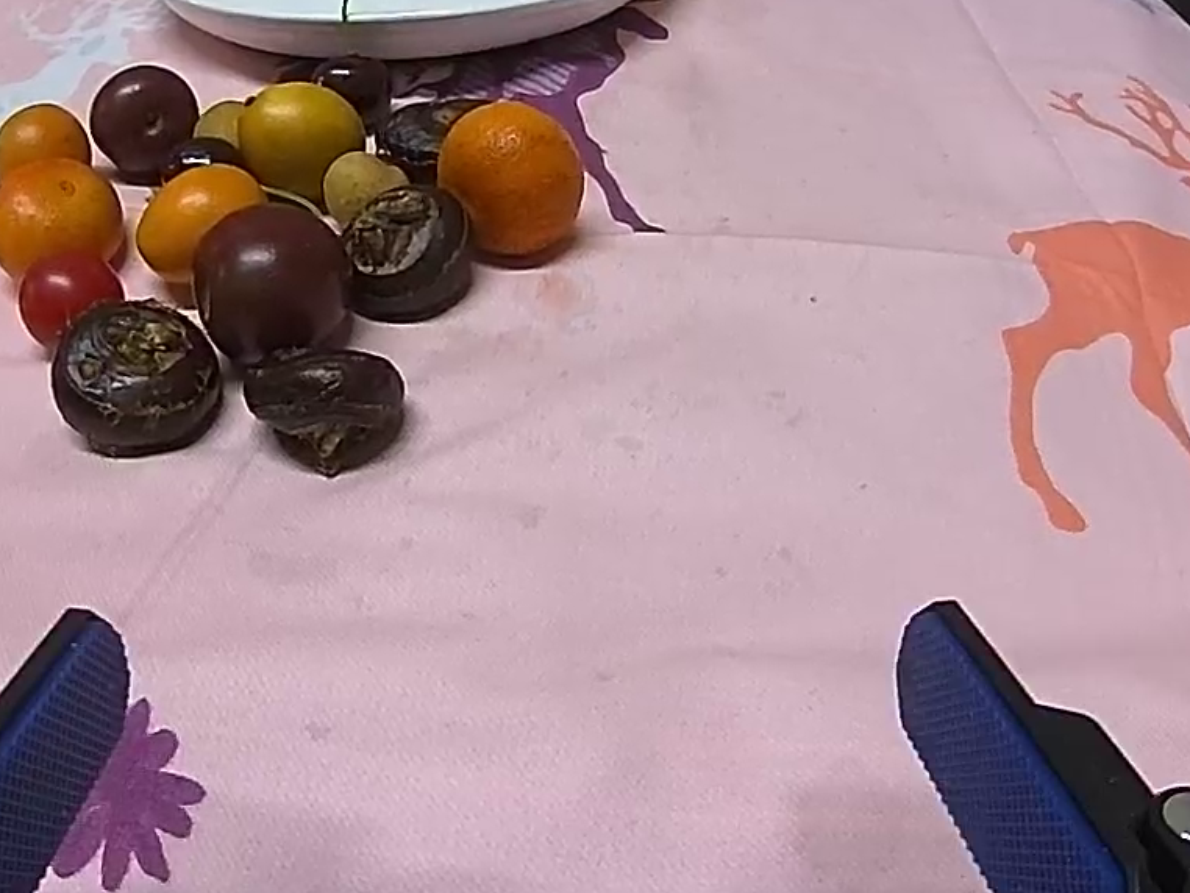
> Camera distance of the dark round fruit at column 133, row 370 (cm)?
Approx. 21.6 centimeters.
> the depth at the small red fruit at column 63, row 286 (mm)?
Approx. 238 millimeters.
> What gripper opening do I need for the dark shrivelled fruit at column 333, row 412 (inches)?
Approx. 1.2 inches.
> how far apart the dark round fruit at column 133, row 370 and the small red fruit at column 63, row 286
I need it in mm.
Approx. 44 millimeters.
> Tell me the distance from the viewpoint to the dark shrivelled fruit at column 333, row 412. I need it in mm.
Approx. 208 millimeters.
